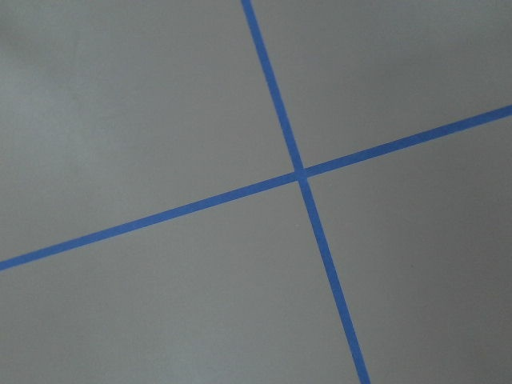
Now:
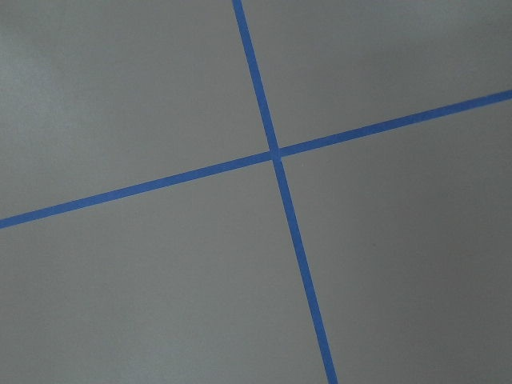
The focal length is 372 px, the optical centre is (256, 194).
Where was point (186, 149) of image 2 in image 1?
[207, 174]
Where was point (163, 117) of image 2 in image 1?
[183, 142]
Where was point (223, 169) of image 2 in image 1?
[247, 192]
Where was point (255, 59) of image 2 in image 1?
[274, 77]
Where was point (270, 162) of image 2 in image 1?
[296, 183]
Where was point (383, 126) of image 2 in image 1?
[414, 138]
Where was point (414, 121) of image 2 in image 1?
[447, 132]
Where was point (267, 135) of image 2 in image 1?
[291, 155]
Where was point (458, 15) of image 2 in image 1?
[489, 15]
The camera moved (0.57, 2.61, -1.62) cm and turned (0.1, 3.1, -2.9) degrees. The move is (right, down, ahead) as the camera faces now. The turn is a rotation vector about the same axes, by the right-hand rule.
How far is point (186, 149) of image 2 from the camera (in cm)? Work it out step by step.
Match in image 1: (207, 174)
Lens distortion: small
Corrected for the turn = (207, 174) rotated by (-0.1, -3.1, 2.9) degrees = (187, 171)
Shift in y = 171 - 149 = 22 px
Pixels from centre = 171 - 194 = -23 px
Depth = (focal length * move down - pixels from centre * move ahead) / shift = (372 * 2.61 - (-23) * (-1.62)) / 22 = (970.92 - 37.26) / 22 = 933.66 / 22 = 42.4 cm
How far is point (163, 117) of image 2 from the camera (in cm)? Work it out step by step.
Match in image 1: (183, 142)
Lens distortion: small
Corrected for the turn = (183, 142) rotated by (-0.1, -3.1, 2.9) degrees = (165, 138)
Shift in y = 138 - 117 = 21 px
Pixels from centre = 138 - 194 = -56 px
Depth = (focal length * move down - pixels from centre * move ahead) / shift = (372 * 2.61 - (-56) * (-1.62)) / 21 = (970.92 - 90.72) / 21 = 880.2 / 21 = 41.9 cm
